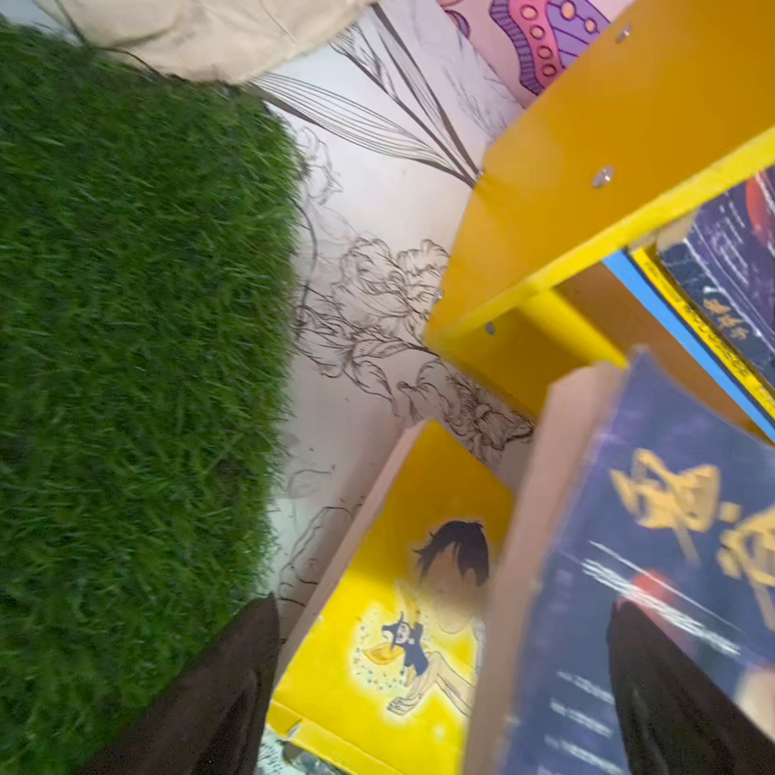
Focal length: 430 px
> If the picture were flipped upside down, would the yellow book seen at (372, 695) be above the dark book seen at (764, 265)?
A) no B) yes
B
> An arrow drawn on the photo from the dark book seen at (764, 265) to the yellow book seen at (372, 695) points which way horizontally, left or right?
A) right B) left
B
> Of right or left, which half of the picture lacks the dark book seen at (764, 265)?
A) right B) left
B
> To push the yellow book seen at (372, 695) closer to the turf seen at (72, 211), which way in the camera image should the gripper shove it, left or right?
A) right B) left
B
